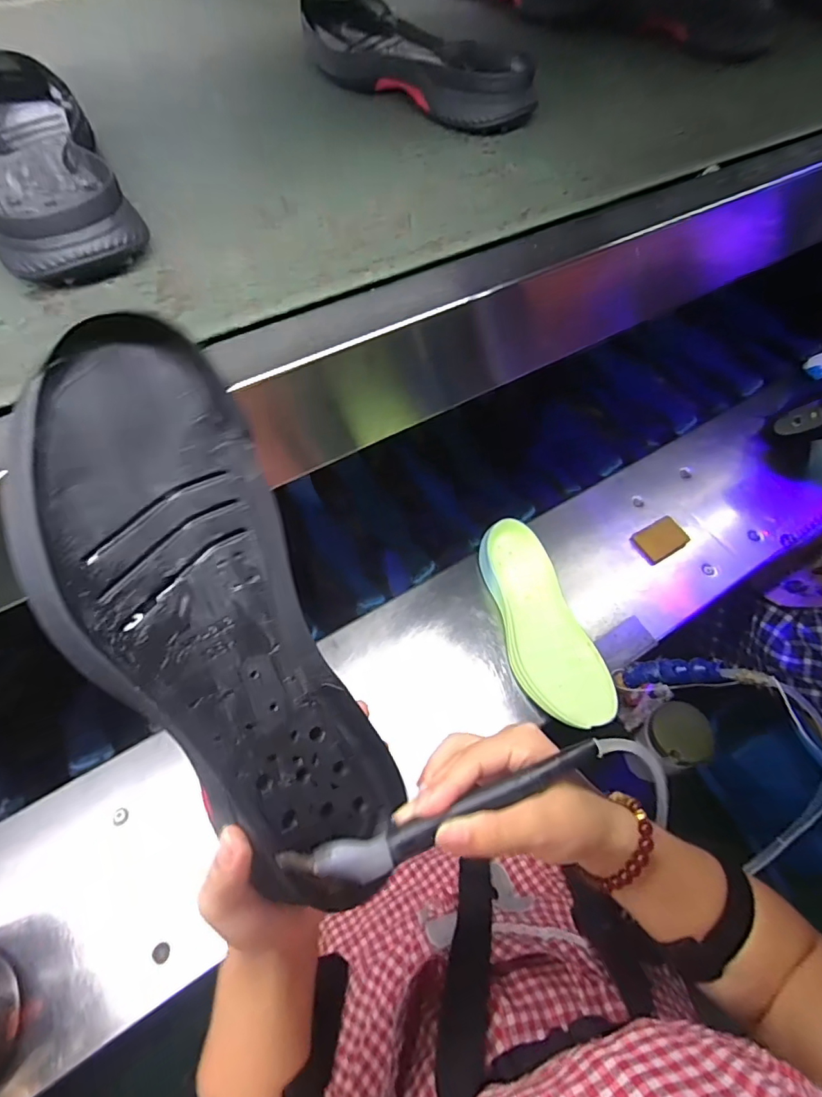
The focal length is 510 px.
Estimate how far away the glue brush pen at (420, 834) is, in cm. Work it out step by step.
Edge pixels: (283, 870), (600, 752)
Physical span across the line of sight ≈ 17.6 cm
Span in the image = sqrt((600 - 283)^2 + (870 - 752)^2) = 338 px
Distance from the camera = focal length * physical span / span in the image = 510 * 17.6 / 338 = 26.6 cm
